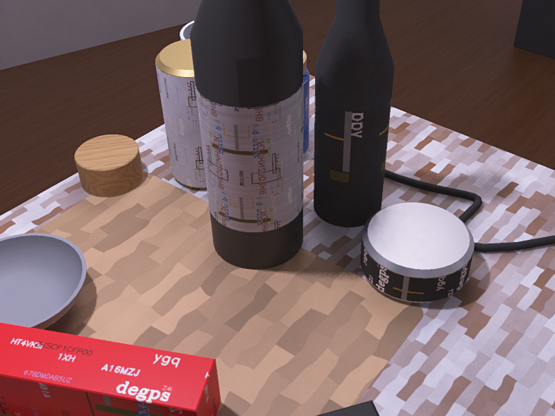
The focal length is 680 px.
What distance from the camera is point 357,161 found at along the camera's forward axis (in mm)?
540

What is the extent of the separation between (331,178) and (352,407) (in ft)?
0.643

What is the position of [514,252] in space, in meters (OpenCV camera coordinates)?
(0.193, 0.036, 0.556)

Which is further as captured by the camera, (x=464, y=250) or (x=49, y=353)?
(x=464, y=250)

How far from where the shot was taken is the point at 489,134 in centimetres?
225.9

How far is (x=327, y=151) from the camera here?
544 mm

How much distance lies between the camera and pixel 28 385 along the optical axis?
41.8 centimetres

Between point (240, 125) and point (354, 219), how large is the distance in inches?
6.41

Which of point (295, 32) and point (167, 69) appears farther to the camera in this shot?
point (167, 69)

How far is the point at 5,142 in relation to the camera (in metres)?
2.291

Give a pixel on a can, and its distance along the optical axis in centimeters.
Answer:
(416, 252), 50.8 centimeters

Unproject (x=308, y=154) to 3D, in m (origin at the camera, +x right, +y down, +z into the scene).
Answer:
(0.030, -0.053, 0.670)

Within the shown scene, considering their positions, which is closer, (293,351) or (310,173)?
(293,351)

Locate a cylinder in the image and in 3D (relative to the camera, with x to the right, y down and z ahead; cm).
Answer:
(109, 165), at (-15.0, -3.8, 61.0)

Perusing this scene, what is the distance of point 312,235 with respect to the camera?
578 mm

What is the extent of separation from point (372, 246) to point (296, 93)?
0.430 feet

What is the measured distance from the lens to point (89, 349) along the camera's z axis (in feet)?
1.414

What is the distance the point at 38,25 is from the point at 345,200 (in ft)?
7.961

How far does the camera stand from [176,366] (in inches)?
16.51
